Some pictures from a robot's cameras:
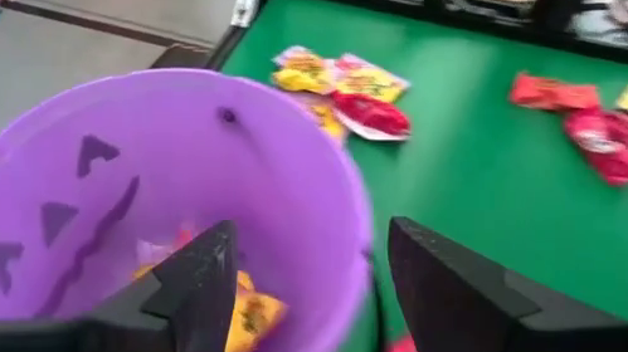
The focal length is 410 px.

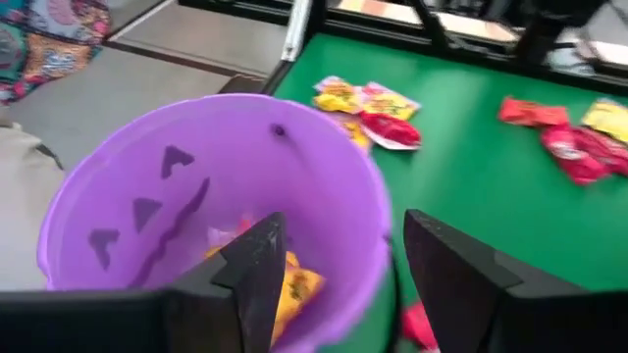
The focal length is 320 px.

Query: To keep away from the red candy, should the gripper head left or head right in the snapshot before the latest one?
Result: left
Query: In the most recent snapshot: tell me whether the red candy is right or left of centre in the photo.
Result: right
